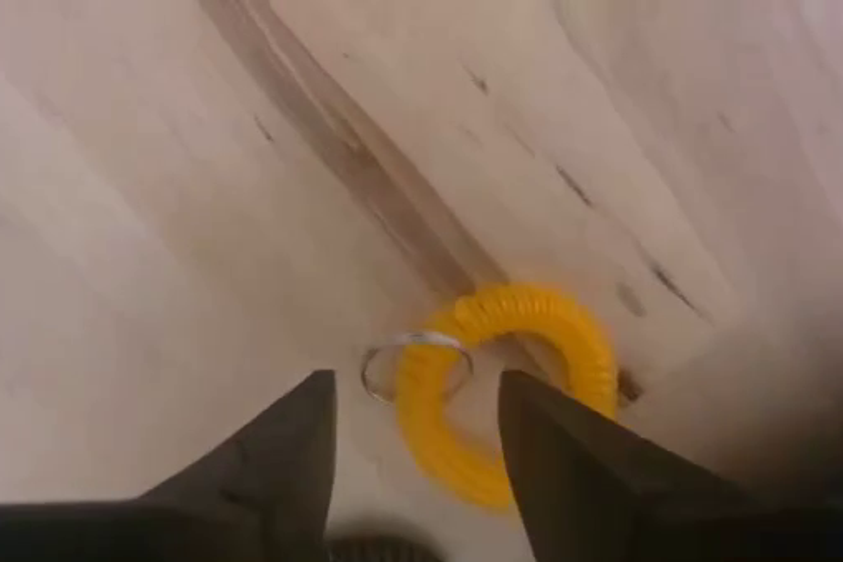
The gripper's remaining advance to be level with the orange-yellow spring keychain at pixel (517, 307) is 0.3 in.
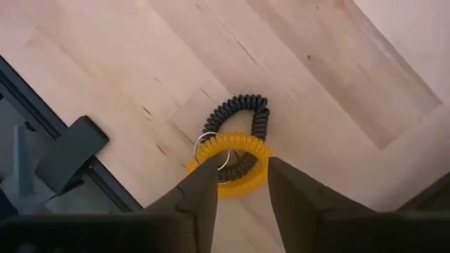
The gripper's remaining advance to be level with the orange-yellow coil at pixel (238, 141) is 1.1 in.
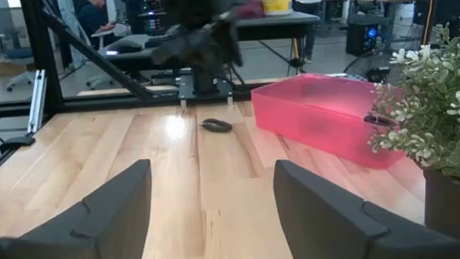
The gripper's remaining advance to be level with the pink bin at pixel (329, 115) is 13.6 in.
